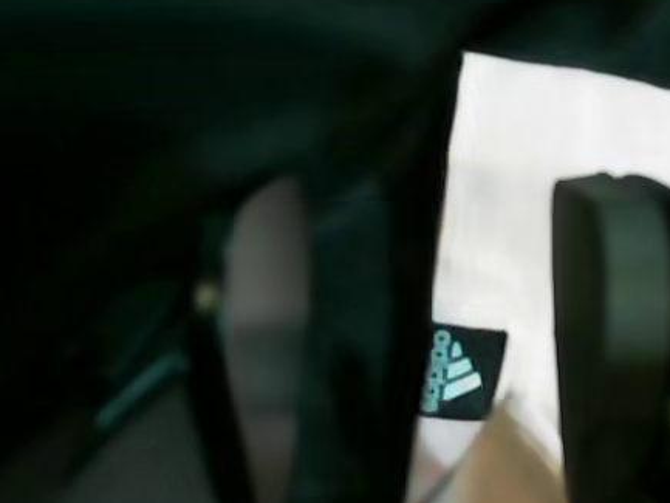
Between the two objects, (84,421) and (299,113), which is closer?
(84,421)

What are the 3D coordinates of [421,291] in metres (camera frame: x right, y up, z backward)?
(0.019, -0.009, -0.183)

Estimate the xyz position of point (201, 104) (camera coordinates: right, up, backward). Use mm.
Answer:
(-28, 32, -191)

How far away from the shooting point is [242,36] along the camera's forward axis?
18.9 centimetres

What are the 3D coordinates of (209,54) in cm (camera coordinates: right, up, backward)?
(-2.6, 4.3, -19.0)

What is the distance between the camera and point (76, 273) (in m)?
0.198

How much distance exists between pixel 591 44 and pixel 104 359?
0.134 meters

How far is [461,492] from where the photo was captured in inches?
7.00

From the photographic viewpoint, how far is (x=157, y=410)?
0.084 meters

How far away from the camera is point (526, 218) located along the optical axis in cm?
17.9

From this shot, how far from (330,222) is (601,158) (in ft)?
0.199

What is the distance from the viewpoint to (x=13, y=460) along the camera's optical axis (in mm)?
71

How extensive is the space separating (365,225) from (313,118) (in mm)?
26

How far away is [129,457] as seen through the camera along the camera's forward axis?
80 millimetres

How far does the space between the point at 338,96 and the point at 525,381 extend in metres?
0.074

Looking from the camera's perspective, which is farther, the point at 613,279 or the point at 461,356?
the point at 461,356

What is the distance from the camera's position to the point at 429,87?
0.183m

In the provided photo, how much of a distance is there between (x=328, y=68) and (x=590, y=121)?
58mm

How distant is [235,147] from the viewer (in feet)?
0.624
